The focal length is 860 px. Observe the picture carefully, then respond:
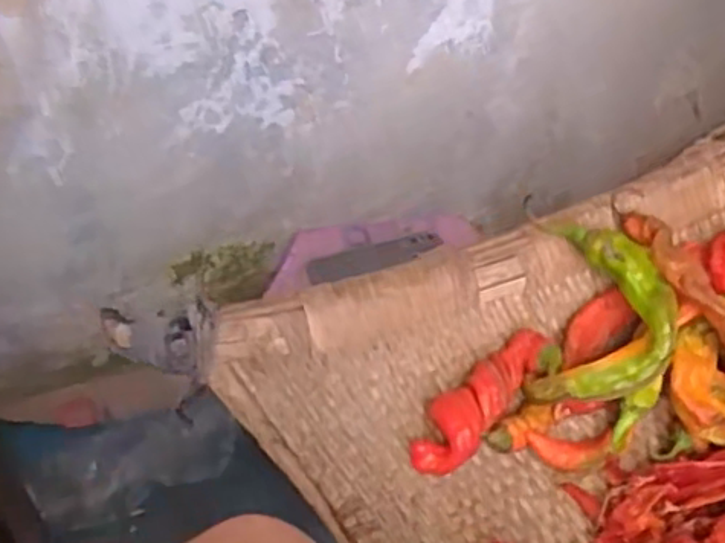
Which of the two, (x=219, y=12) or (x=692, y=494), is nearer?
(x=692, y=494)

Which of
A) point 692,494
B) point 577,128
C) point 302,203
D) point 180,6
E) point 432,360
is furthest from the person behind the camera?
point 577,128

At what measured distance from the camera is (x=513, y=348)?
0.540 m

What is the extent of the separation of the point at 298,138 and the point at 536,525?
536 millimetres

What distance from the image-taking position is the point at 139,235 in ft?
2.919

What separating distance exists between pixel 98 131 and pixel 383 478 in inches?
18.61

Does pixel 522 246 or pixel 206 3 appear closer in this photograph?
pixel 522 246

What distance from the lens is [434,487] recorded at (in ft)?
1.667

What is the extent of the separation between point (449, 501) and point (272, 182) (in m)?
0.505

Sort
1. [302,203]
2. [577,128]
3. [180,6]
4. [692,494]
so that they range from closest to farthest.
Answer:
1. [692,494]
2. [180,6]
3. [302,203]
4. [577,128]

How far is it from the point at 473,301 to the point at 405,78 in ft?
1.498

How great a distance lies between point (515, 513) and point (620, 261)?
0.537ft

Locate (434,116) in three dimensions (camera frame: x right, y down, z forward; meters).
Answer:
(0.083, -0.179, 0.993)

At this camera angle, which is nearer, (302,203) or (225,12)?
(225,12)

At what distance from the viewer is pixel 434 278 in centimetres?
53.9

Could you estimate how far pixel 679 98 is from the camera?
1177mm

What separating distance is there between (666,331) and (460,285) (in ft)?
0.417

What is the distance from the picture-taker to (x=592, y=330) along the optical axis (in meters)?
0.551

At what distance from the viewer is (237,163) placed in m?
0.897

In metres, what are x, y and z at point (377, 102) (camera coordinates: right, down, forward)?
(0.017, -0.183, 0.940)

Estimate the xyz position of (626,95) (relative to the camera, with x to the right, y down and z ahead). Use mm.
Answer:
(348, -232, 1124)

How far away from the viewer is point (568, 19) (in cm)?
100.3

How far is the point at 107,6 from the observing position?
2.443 feet
